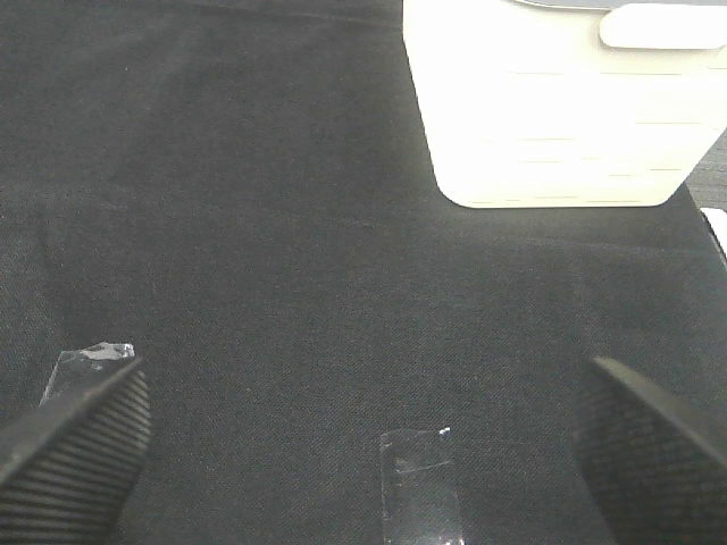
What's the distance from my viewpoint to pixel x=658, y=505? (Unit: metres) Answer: Around 0.093 metres.
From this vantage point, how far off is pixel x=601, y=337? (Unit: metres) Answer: Depth: 0.389 metres.
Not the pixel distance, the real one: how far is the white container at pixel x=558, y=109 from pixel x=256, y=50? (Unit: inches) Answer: Around 12.5 inches, point to point.
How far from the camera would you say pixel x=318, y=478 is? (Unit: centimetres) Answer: I'd say 31.6 centimetres.
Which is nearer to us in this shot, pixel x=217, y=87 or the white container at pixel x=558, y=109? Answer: The nearer one is the white container at pixel x=558, y=109.
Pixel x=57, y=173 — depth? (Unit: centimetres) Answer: It's roughly 42.9 centimetres from the lens.
